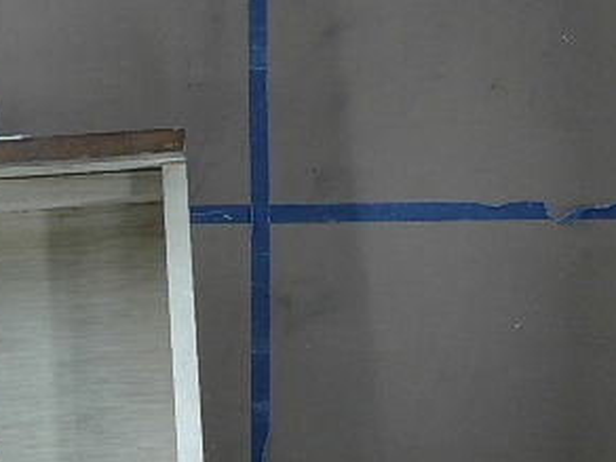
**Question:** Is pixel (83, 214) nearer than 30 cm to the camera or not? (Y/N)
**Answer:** N

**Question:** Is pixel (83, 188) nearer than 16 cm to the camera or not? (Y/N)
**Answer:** N

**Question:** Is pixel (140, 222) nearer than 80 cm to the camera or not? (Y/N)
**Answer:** Y

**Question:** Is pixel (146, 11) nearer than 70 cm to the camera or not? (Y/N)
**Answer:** Y

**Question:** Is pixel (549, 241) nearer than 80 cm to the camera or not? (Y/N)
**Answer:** Y

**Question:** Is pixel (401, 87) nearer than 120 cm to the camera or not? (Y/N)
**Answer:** Y

